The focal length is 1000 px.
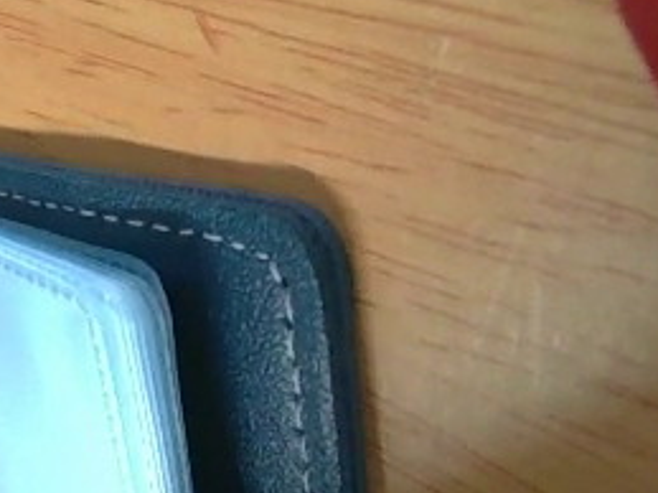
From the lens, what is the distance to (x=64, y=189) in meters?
0.088

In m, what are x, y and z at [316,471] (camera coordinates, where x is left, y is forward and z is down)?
(0.001, 0.076, 0.017)

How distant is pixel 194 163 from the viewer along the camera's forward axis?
7.8cm

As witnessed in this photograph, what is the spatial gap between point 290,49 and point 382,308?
18 millimetres

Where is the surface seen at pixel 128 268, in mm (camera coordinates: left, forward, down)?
(16, 79, 2)

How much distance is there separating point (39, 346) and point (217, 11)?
36 millimetres

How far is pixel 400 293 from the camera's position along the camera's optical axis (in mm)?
68

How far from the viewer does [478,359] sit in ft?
0.215

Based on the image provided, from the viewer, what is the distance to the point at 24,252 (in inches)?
3.39

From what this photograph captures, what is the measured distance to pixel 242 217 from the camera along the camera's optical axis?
7.2cm

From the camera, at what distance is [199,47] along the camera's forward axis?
0.074 meters

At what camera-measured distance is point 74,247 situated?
0.281 ft

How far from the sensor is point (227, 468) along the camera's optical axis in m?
0.083

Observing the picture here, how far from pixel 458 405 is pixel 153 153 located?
1.27 inches

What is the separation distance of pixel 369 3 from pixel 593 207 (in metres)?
0.018

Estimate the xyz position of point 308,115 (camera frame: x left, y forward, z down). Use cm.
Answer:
(0.2, 6.9, -0.9)
